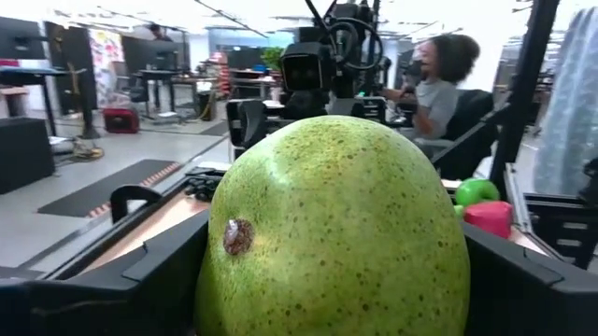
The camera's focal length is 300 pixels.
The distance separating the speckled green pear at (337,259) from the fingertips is 4.7cm.
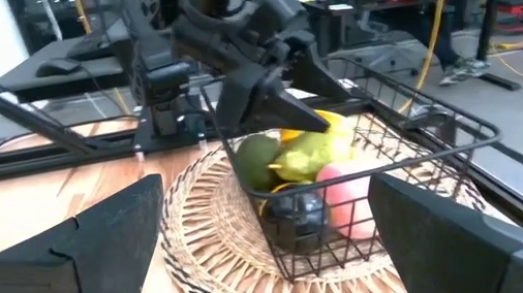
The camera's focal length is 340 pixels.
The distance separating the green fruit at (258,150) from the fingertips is 29.6cm.
